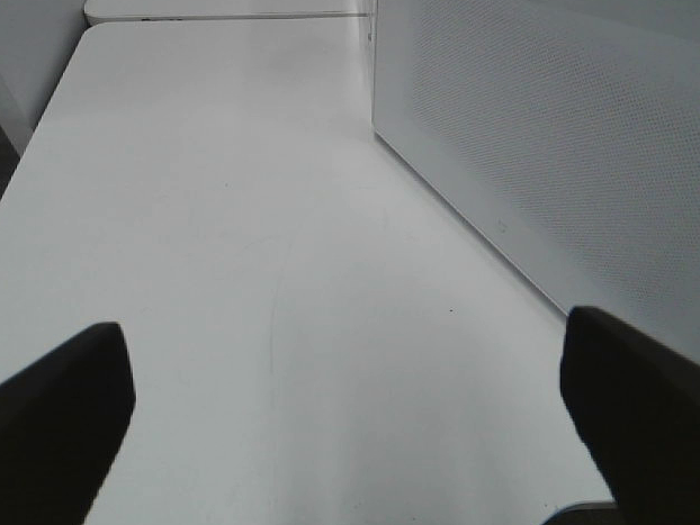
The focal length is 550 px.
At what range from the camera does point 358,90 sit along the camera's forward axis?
1.914 ft

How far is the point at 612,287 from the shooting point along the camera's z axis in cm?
34.9

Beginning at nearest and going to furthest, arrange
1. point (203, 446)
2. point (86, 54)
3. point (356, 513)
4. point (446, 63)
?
point (356, 513), point (203, 446), point (446, 63), point (86, 54)

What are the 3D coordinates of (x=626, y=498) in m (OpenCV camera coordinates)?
(0.050, 0.043, 0.104)

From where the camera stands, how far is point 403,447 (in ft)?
1.162

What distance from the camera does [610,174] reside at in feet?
1.021

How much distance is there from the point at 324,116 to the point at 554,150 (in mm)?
277

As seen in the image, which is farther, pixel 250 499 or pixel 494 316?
pixel 494 316

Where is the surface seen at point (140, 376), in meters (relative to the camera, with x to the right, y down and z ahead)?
(-0.144, 0.078, 0.386)

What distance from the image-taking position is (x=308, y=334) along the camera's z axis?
404 millimetres

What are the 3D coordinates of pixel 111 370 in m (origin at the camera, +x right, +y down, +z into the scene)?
(-0.047, 0.021, 0.112)

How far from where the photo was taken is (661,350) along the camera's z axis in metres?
0.100

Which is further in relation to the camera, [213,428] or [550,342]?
[550,342]

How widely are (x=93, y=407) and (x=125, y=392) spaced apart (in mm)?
14

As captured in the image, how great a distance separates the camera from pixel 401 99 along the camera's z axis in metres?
0.468

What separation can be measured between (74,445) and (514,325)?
1.151ft

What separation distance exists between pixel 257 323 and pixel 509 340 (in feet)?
0.597

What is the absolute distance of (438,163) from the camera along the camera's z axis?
1.512 feet

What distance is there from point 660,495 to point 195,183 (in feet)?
1.519

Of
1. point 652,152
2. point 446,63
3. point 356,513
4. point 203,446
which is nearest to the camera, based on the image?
point 652,152

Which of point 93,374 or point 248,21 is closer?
point 93,374

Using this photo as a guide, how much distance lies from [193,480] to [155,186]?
267 millimetres

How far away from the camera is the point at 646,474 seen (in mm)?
97
